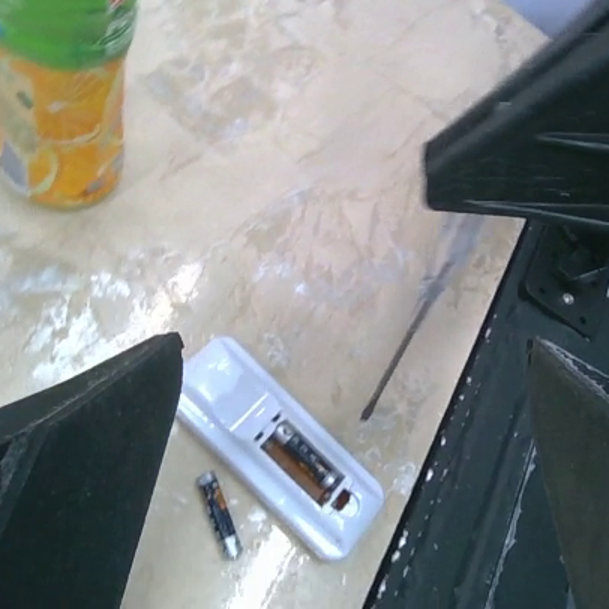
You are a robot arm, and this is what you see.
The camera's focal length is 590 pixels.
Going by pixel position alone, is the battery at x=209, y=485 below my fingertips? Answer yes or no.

yes

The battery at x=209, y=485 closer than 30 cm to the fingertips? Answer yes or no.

yes

